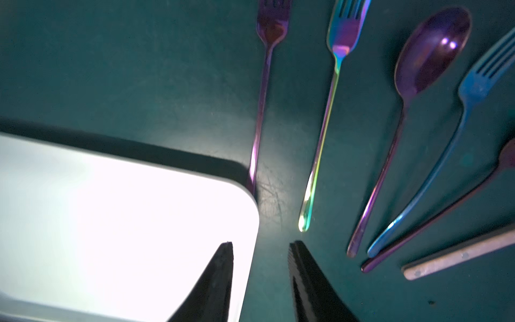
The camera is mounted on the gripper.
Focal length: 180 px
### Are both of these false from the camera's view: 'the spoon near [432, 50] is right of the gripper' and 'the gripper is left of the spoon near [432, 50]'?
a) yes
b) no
b

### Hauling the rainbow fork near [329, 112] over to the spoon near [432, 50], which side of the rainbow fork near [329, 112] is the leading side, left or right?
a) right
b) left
a

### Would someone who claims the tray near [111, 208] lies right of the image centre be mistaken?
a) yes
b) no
a

